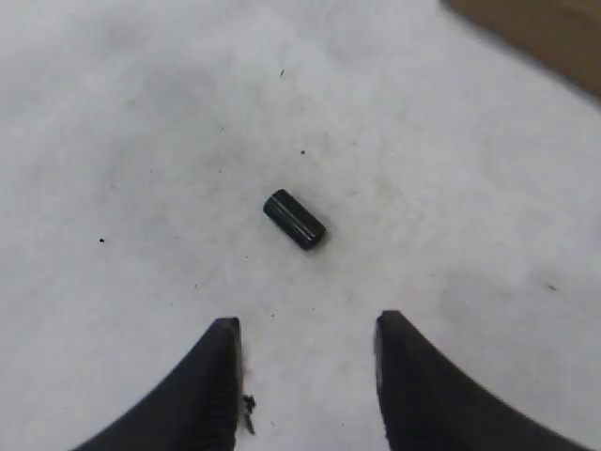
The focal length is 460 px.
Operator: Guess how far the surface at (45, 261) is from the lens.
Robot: 26.7 cm, roughly.
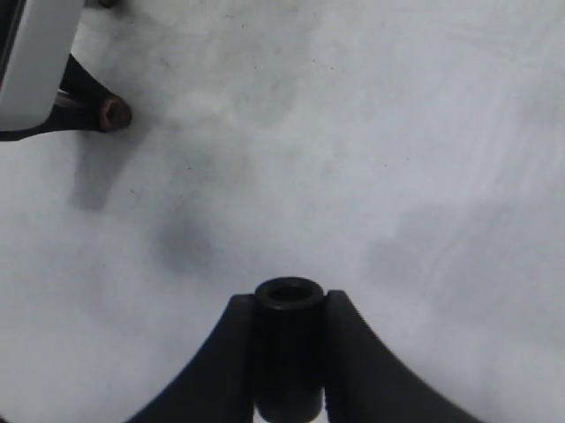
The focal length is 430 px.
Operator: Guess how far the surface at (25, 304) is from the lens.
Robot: 26.3 cm, roughly.
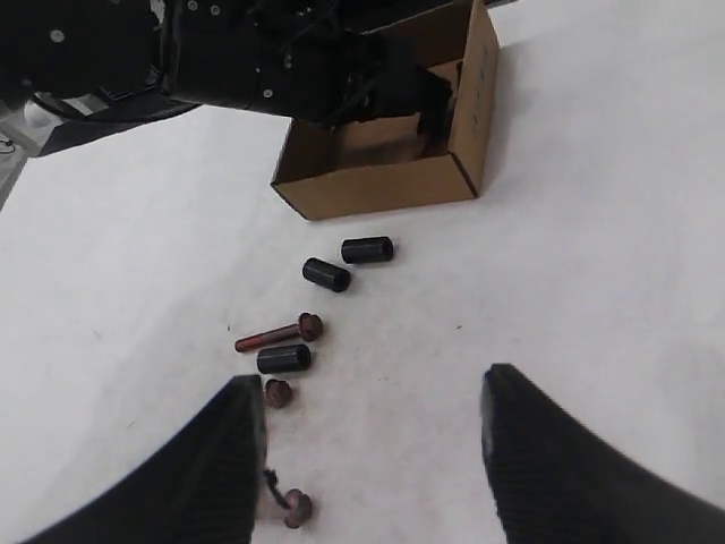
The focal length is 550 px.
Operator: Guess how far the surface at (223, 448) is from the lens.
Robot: 9.0 cm, roughly.
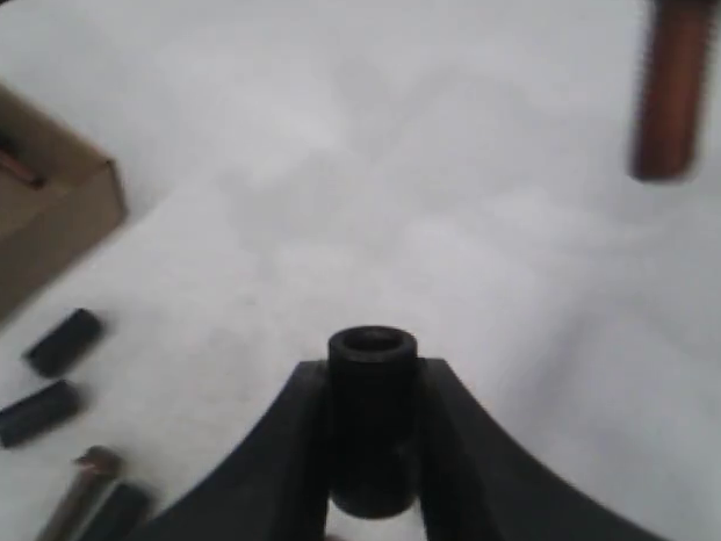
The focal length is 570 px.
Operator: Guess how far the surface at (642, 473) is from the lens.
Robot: 30.6 cm, roughly.
